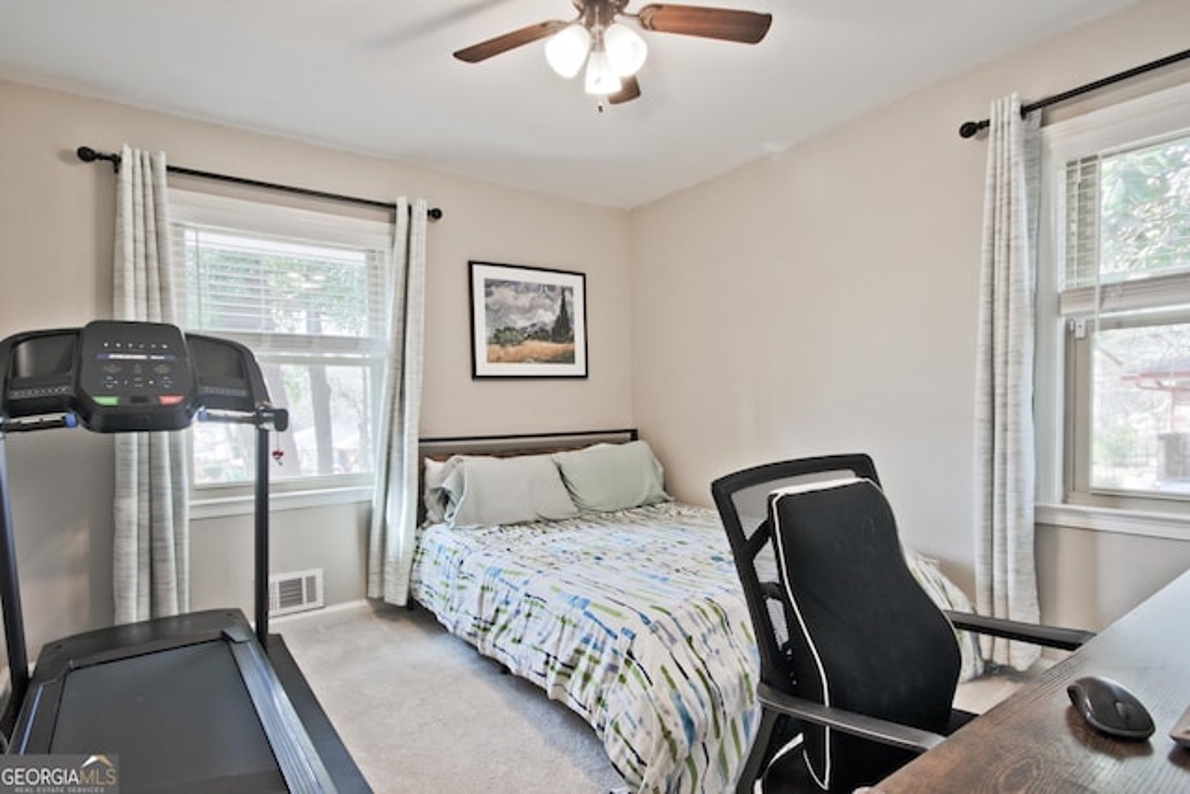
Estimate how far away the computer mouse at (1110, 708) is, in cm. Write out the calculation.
Endpoints: (1080, 677), (1144, 741)
Physical span ≈ 12.9 cm
Apparent span = sqrt((1144 - 1080)^2 + (741 - 677)^2) = 91 px
Focal length ≈ 640 px
Distance from the camera = focal length * physical span / apparent span = 640 * 12.9 / 91 = 90.7 cm
